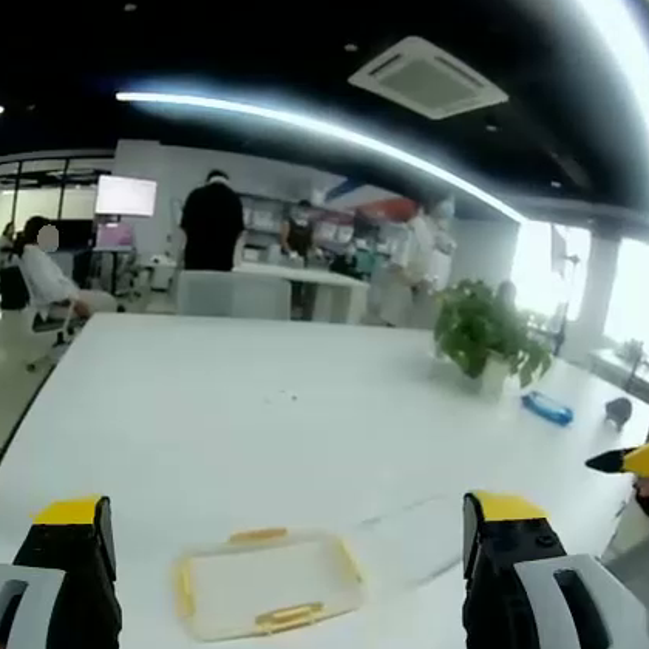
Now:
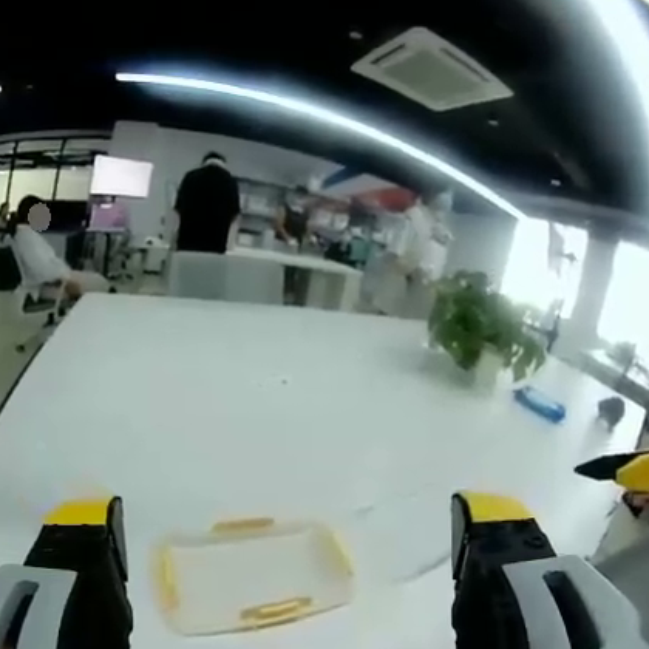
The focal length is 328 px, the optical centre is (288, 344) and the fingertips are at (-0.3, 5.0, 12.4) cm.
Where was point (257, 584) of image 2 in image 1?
[270, 591]
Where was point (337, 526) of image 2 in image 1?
[346, 535]
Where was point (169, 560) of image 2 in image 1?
[186, 571]
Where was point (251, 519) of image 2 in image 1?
[264, 530]
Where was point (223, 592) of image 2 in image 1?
[239, 599]
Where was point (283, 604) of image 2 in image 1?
[295, 610]
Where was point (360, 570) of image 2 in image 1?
[370, 577]
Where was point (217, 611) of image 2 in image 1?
[233, 617]
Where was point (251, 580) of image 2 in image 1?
[265, 587]
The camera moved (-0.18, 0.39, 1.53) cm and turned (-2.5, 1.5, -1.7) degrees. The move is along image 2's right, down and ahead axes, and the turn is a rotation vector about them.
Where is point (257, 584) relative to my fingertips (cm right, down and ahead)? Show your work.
In image 1: (270, 591)
Lens distortion: too large to triangulate
Depth ≈ 24.0 cm
Right of the camera ≈ -2.9 cm
Down from the camera ≈ 22.0 cm
Offset = (right, down, depth) − fingertips = (-2.9, 22.0, 24.0) − (-0.3, 5.0, 12.4) = (-2.6, 17.0, 11.6) cm
Would closing now pinch that exact spot? no
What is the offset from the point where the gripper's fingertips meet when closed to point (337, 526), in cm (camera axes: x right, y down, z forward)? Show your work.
In image 1: (346, 535)
Lens distortion: too large to triangulate
Depth ≈ 32.6 cm
Right of the camera ≈ 5.5 cm
Down from the camera ≈ 20.4 cm
Offset = (right, down, depth) − fingertips = (5.5, 20.4, 32.6) − (-0.3, 5.0, 12.4) = (5.8, 15.4, 20.2) cm
Would closing now pinch that exact spot? no
